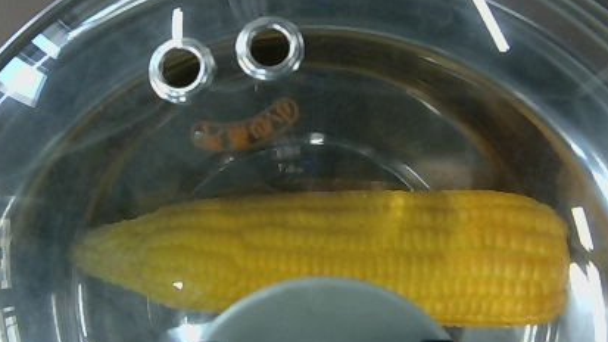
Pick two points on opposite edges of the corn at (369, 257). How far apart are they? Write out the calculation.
Real size ~ 17.2 cm
Endpoints: (71, 257), (567, 257)
Size in the image = 567 - 71 = 496 px
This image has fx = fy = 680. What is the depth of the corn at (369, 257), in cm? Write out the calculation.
Depth = focal length * real size / size in the image = 680 * 17.2 / 496 = 23.6 cm
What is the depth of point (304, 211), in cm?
24.0
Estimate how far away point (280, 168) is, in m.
0.282
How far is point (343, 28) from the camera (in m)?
0.216
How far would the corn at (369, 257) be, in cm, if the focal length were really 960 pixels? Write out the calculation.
Depth = focal length * real size / size in the image = 960 * 17.2 / 496 = 33.3 cm
